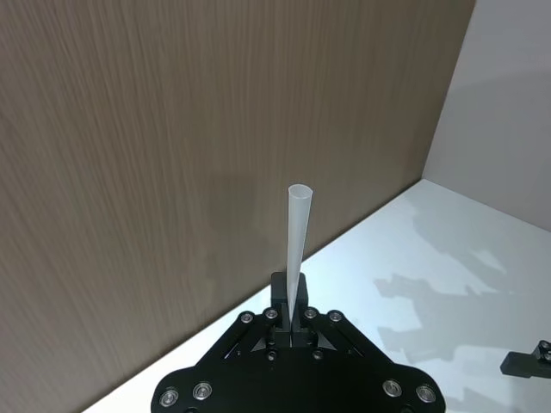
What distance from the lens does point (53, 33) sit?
19.3cm

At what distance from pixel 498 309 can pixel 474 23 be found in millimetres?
455

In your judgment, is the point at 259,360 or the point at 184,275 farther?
the point at 184,275

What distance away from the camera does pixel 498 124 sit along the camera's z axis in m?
0.592

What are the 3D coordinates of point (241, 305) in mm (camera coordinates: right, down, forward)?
(-45, 133, 460)

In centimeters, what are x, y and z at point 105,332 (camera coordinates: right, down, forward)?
(-16.2, 11.9, 32.2)

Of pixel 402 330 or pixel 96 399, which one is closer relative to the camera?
pixel 96 399

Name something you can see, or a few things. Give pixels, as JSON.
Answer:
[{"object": "straw", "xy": [299, 231]}]

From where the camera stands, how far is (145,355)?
1.246 ft

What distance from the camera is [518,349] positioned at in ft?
1.383

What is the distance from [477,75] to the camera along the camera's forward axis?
0.583 meters

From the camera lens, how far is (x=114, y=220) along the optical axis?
0.275 meters

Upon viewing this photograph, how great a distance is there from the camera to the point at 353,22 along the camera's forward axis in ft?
1.199

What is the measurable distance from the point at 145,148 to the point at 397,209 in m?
0.521

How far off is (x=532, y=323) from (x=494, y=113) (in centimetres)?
35.3

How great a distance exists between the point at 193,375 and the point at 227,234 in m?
0.258

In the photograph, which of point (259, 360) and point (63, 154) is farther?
point (63, 154)

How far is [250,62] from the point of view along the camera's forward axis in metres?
0.297
